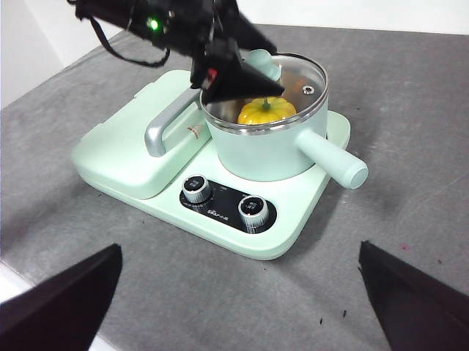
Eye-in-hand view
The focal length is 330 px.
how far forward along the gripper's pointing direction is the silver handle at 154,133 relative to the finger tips 0.312 metres
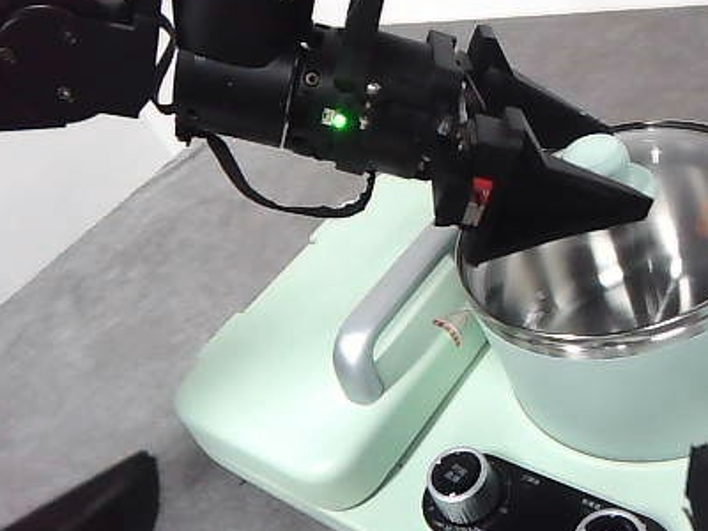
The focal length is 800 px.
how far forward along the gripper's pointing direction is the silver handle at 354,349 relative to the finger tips 0.280 metres
